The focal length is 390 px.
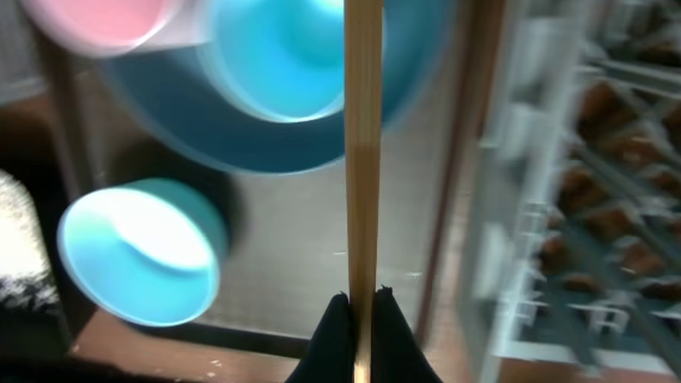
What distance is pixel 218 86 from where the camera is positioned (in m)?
0.27

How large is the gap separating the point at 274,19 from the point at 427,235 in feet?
0.61

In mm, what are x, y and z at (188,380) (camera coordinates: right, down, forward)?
(-159, 198, 415)

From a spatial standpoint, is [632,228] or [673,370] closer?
[673,370]

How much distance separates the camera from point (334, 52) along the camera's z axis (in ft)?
0.81

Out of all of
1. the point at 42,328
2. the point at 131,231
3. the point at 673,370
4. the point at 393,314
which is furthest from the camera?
the point at 42,328

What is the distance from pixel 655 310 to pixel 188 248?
0.37 metres

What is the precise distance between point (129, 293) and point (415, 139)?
0.26 metres

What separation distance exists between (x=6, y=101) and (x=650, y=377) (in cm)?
53.9

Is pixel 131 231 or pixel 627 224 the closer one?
pixel 627 224

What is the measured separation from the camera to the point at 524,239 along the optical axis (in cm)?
18.3

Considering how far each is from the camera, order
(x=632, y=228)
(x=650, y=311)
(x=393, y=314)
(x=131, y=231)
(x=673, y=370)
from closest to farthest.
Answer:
(x=393, y=314), (x=673, y=370), (x=632, y=228), (x=650, y=311), (x=131, y=231)

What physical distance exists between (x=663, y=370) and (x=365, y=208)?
1.141 feet

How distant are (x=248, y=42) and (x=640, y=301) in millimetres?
328

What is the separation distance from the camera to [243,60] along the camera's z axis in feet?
0.63

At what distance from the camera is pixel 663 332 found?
24.3 cm

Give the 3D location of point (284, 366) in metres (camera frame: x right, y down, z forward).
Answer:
(-0.055, 0.172, 0.386)

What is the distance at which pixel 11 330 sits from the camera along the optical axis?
0.39 meters

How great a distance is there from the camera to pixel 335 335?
7.4 cm

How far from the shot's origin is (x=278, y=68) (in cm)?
21.9

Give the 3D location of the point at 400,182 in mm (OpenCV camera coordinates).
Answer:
(44, -7, 284)

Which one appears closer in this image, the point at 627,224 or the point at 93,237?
the point at 627,224

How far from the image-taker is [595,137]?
0.806 ft
